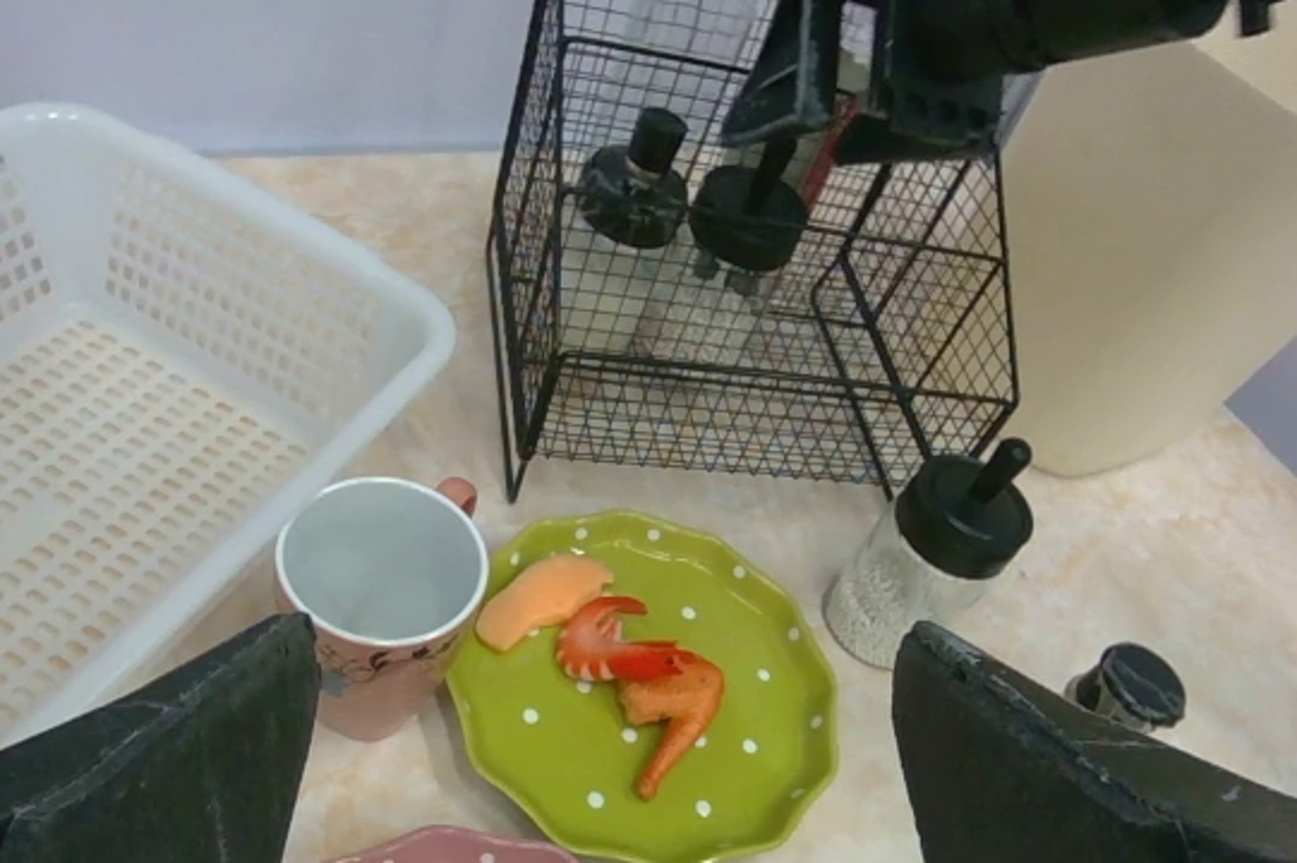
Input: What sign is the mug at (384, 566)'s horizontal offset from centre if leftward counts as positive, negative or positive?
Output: positive
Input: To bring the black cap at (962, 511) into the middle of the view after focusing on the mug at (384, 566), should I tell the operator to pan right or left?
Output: right
